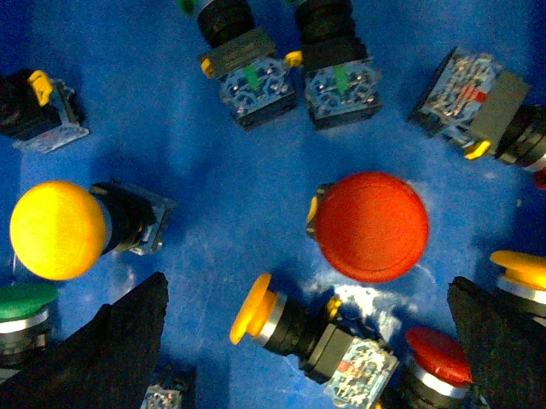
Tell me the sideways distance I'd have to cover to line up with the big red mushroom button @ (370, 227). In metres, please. About 0.024 metres right, I think.
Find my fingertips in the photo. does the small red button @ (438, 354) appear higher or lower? The small red button @ (438, 354) is lower in the photo.
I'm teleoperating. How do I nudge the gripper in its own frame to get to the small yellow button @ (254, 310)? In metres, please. You'd move 0.017 metres left, 0.053 metres down and 0.039 metres forward.
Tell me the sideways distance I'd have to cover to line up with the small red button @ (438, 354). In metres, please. About 0.067 metres right, I think.
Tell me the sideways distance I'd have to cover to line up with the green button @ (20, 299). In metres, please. About 0.141 metres left, I think.
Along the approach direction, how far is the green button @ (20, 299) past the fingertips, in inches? Looks like 2.1 inches.
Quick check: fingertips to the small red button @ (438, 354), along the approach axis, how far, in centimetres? 2.4 centimetres along the approach axis.
